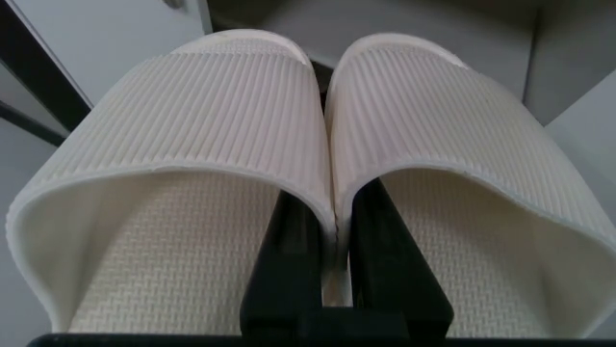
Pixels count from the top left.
Camera-to-spot at pixel (165, 35) range? (Unit: centimeters) Answer in a sentence.
=> The estimated depth of the spot at pixel (165, 35) from the camera is 34.4 centimetres.
